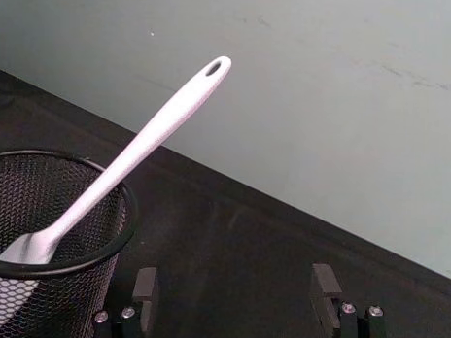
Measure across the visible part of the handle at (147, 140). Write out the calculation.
Physical size ~ 13.5 cm
Endpoints: (49, 238), (229, 59)
Size in the image = sqrt((229 - 49)**2 + (238 - 59)**2) = 254 px
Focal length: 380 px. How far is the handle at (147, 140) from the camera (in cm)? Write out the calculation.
Depth = focal length * physical size / size in the image = 380 * 13.5 / 254 = 20.2 cm
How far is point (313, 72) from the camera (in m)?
0.67
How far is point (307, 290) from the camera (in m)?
0.33
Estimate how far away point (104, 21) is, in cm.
75.2
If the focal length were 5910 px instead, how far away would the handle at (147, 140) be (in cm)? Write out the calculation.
Depth = focal length * physical size / size in the image = 5910 * 13.5 / 254 = 314.1 cm
